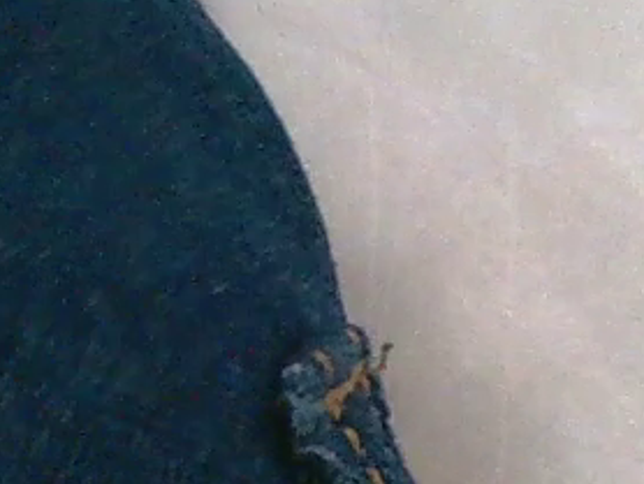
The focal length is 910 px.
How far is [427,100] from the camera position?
0.473 feet

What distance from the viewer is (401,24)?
14.5 centimetres

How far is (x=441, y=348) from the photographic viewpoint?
0.141 m

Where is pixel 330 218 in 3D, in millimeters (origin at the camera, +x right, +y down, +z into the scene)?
(1, -3, 143)

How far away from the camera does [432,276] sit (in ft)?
0.466

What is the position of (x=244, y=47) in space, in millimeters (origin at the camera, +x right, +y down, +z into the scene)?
(-12, -30, 146)

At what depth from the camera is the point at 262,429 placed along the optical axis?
75mm

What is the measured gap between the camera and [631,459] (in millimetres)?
139

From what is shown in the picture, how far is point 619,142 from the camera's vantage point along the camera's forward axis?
0.143m

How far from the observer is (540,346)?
0.141 metres
